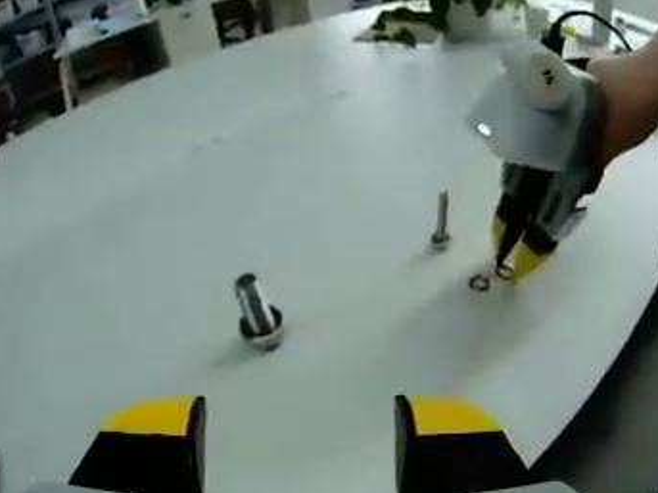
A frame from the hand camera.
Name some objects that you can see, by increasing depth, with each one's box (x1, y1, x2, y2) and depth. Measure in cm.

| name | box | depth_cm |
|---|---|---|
| small metal bolt | [234, 272, 274, 336] | 29.0 |
| small metal bolt | [430, 190, 451, 249] | 35.7 |

